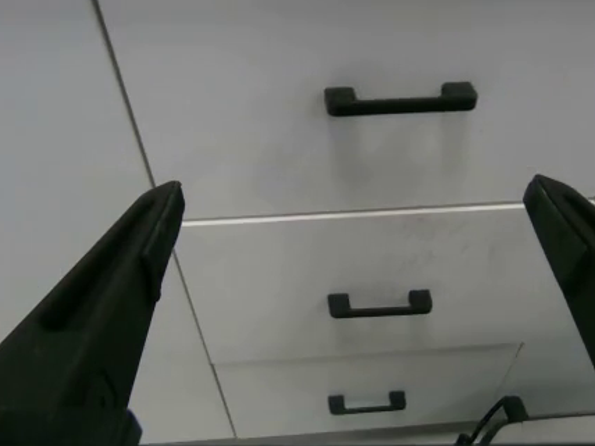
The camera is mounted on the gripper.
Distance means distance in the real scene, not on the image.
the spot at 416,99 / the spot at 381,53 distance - 1.5 in
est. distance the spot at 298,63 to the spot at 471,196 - 7.2 in
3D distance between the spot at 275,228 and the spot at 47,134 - 7.0 in
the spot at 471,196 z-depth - 14.6 in
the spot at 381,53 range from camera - 11.4 in
